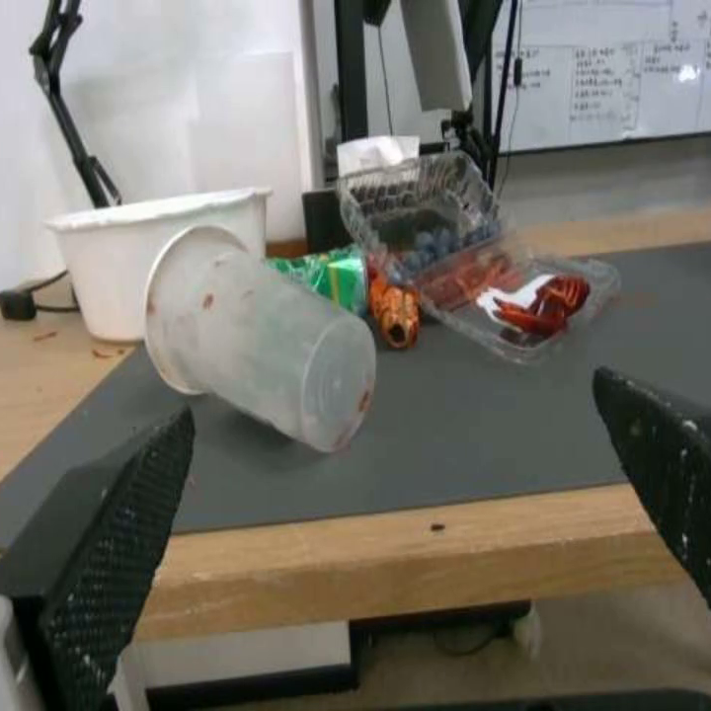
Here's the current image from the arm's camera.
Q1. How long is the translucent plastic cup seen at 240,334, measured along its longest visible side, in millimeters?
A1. 151 millimeters

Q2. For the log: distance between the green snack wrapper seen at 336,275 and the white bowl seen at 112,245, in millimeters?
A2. 199 millimeters

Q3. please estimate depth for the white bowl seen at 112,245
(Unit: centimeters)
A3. 42 centimeters

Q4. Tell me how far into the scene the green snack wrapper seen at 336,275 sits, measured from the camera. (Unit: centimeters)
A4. 41 centimeters

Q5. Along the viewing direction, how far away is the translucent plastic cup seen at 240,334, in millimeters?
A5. 260 millimeters

